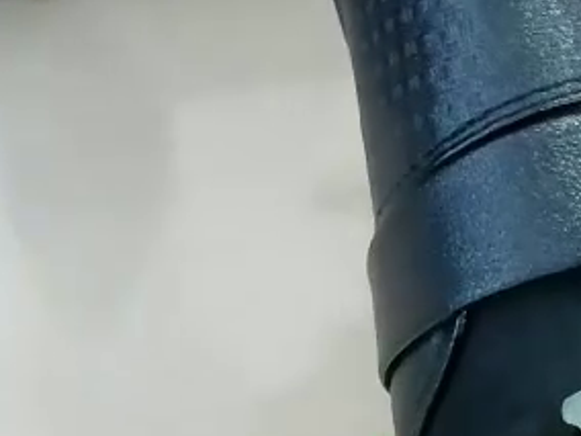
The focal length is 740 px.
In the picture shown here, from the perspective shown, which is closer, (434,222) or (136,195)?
(434,222)

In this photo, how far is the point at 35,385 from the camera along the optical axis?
33.3 cm

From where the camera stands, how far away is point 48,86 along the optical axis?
336 millimetres

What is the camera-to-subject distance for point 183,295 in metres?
0.325

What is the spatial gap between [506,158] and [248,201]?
0.227 metres

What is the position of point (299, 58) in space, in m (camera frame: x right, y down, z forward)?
(0.003, -0.070, 0.322)

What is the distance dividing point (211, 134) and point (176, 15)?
5.8 centimetres

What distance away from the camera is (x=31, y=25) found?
1.111 feet

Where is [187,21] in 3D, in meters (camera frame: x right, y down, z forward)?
(-0.048, -0.089, 0.329)

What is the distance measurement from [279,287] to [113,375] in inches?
3.43

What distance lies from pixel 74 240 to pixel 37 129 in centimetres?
5.5

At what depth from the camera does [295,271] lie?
0.319 m

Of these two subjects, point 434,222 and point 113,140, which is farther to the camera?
point 113,140

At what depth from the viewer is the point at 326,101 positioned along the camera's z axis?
32.0 centimetres

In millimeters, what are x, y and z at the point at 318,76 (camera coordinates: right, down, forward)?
(11, -61, 321)

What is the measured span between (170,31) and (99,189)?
77 mm

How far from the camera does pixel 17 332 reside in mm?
335

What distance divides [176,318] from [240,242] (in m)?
0.044

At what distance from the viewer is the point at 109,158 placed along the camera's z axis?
0.331 m

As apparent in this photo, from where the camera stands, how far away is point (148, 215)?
328mm

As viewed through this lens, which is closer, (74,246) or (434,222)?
(434,222)
